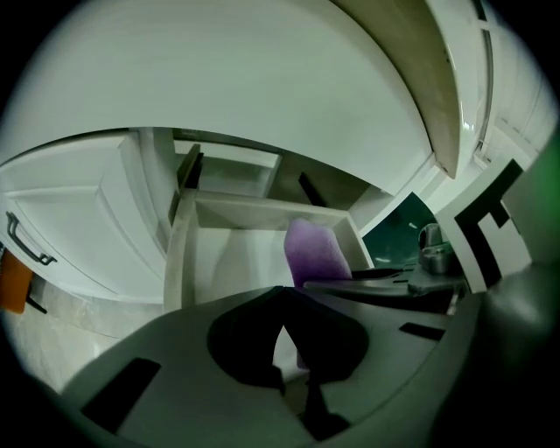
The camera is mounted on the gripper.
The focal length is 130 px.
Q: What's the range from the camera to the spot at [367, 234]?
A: about 76.3 cm
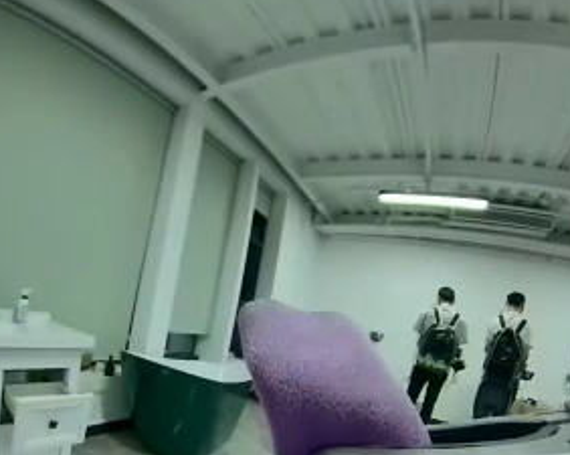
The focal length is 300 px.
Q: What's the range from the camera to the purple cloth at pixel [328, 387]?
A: about 10.2 cm
